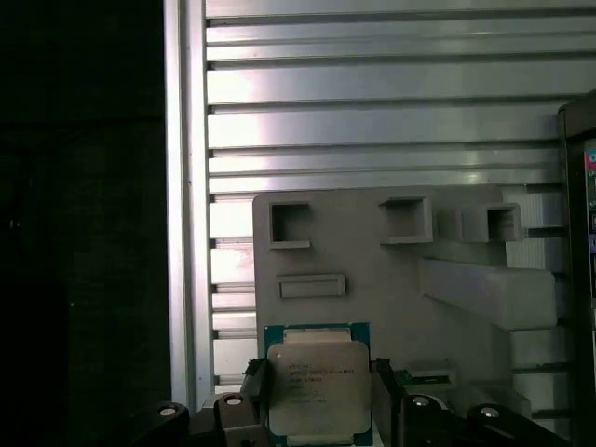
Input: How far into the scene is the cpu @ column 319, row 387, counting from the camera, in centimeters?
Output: Roughly 15.2 cm
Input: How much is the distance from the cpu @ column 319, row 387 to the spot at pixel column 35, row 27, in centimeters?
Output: Roughly 151.7 cm
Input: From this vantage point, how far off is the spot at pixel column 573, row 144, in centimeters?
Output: Roughly 30.8 cm
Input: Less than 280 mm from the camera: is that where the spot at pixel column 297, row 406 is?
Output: Yes
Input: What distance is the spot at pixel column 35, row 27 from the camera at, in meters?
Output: Roughly 1.181 m
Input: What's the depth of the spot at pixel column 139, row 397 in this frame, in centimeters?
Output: Roughly 114.6 cm
